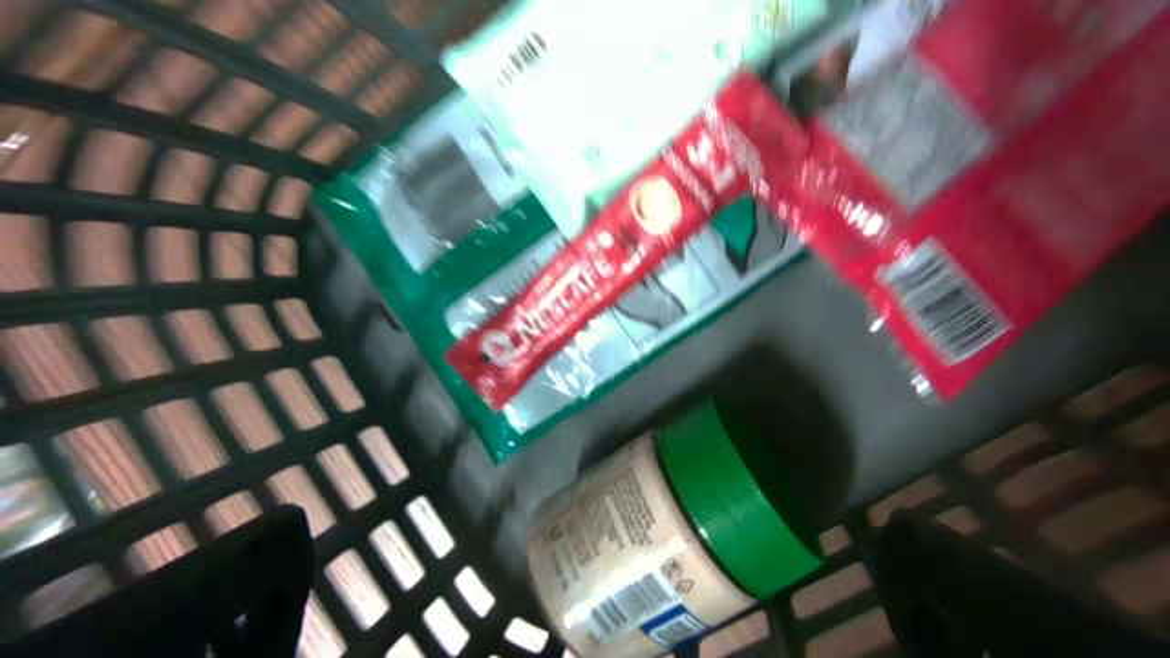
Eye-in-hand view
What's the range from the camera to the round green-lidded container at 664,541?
18.1 centimeters
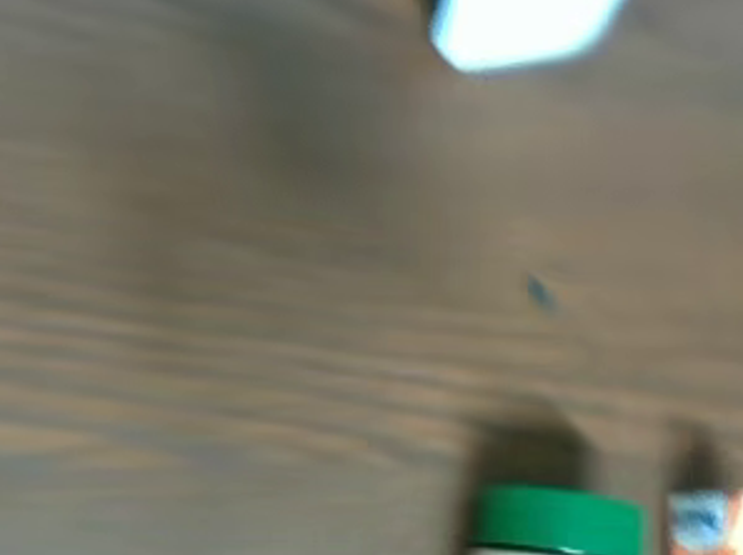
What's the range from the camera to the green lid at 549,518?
30.4 centimeters
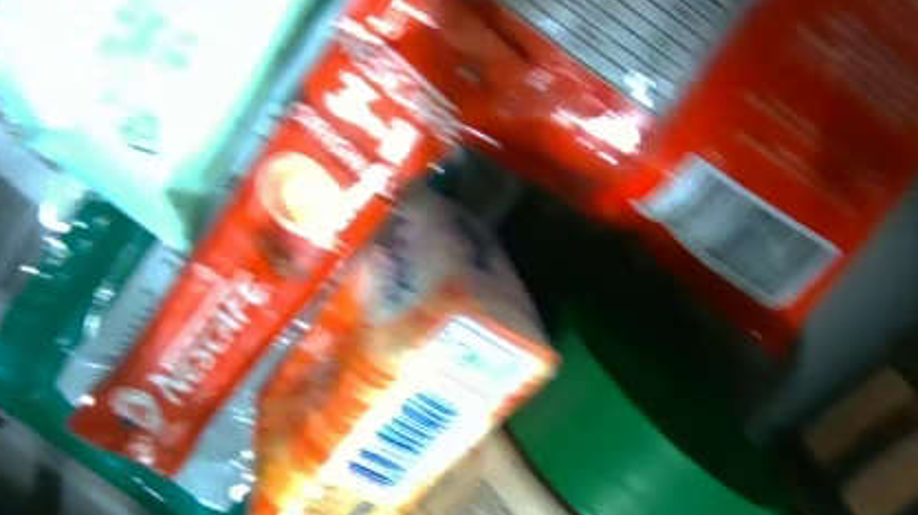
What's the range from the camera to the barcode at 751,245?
15.4 centimeters
